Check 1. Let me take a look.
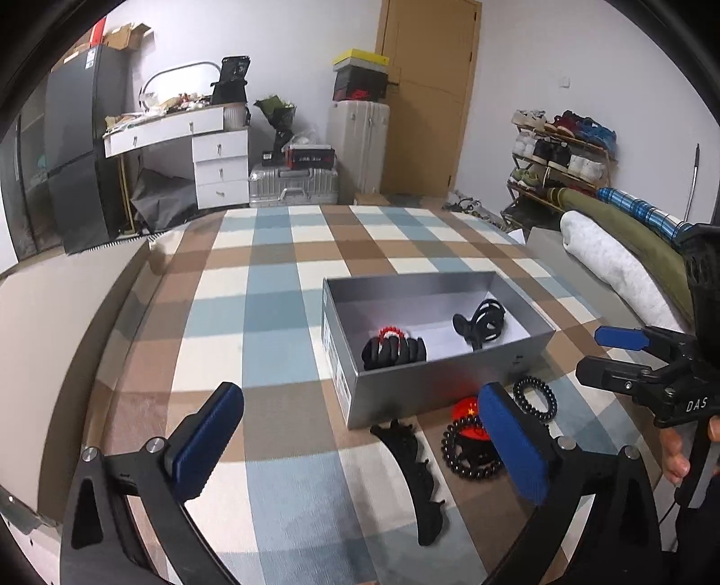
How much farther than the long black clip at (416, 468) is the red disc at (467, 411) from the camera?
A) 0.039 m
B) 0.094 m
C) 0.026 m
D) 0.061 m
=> A
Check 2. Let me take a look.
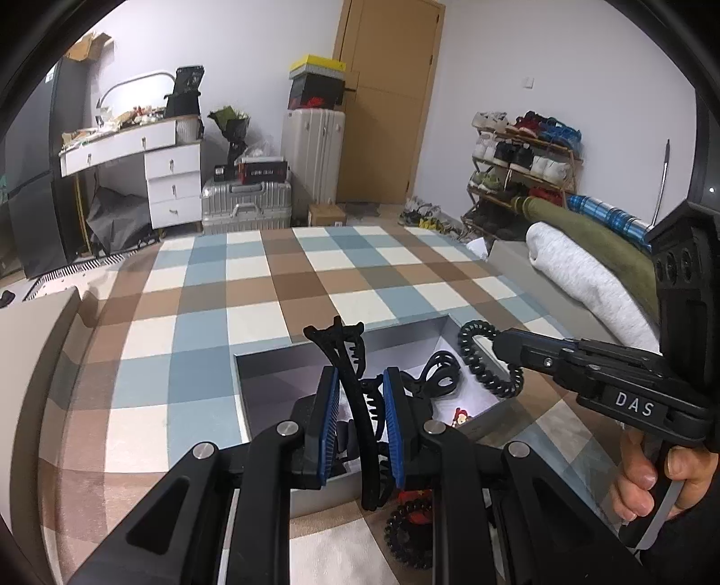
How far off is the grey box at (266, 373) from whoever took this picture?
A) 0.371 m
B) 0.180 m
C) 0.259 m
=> B
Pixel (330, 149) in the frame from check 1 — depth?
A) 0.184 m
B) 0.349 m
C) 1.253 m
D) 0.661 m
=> C
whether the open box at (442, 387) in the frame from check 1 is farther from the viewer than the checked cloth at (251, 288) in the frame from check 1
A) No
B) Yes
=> A
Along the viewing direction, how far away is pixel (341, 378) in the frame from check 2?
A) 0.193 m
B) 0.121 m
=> B
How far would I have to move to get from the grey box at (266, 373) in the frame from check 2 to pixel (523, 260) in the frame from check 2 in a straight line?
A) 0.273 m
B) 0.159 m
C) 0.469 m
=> C
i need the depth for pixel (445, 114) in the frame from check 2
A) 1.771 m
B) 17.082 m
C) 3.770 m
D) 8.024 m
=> A
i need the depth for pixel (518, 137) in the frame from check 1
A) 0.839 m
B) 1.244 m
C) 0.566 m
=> B
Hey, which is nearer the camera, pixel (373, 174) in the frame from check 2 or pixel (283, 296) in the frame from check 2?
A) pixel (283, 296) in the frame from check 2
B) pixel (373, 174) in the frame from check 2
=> A
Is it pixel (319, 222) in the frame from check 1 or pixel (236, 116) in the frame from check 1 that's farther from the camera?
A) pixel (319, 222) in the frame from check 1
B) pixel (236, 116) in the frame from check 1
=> B
